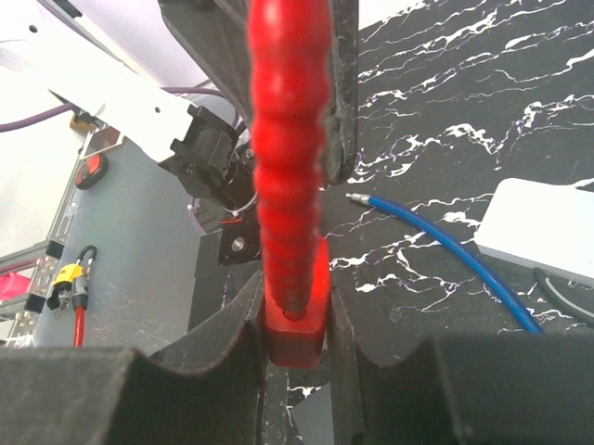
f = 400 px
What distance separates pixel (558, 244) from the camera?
Its depth is about 31.0 centimetres.
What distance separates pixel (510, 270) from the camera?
Its depth is about 34.2 centimetres.
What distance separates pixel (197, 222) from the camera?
Its depth is about 60.1 centimetres.
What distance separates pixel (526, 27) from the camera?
Its depth is about 44.7 centimetres.
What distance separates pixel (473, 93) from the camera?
Its depth is about 44.5 centimetres.
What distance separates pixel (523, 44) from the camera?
Its depth is about 43.9 centimetres.
